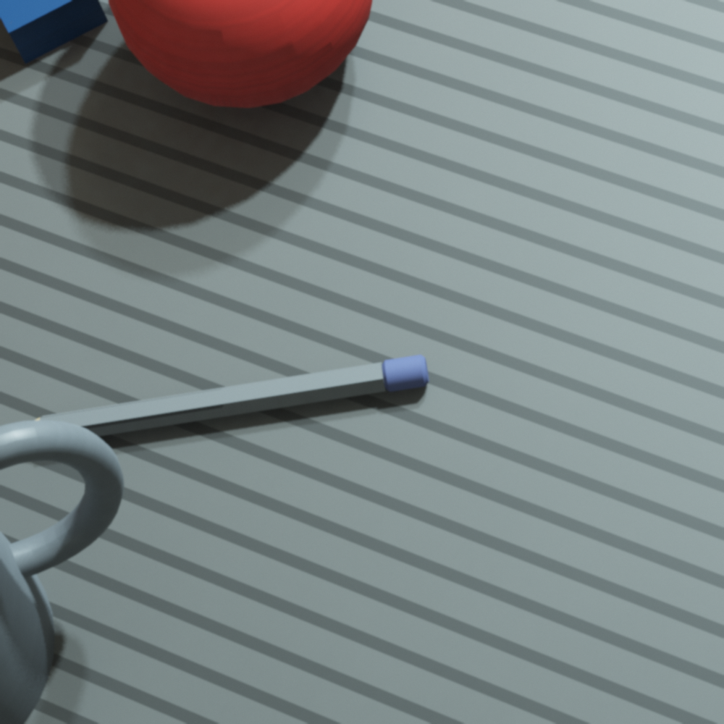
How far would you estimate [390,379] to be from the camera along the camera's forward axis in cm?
66.7

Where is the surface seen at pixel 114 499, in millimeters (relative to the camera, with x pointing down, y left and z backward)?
(35, 63, -622)

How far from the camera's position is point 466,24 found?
28.20 inches

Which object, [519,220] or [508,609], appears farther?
[519,220]

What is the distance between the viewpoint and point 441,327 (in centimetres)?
67.9

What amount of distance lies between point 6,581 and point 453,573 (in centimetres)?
11.9

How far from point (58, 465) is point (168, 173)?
0.094 m

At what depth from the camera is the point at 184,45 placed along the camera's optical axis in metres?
0.667

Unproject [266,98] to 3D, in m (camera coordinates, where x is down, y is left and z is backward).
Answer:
(-0.074, 0.027, -0.685)

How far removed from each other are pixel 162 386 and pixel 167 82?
0.280ft

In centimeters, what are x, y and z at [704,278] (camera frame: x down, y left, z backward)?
(-2.3, -9.4, -67.3)

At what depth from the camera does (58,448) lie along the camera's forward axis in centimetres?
58.6

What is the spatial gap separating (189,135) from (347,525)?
13.2cm

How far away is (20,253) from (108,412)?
63 millimetres

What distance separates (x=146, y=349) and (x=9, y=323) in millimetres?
42

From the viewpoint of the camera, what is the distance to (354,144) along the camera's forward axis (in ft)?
2.316

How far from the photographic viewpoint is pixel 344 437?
67.0 centimetres

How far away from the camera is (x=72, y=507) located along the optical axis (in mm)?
674

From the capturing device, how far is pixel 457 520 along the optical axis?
0.656 metres
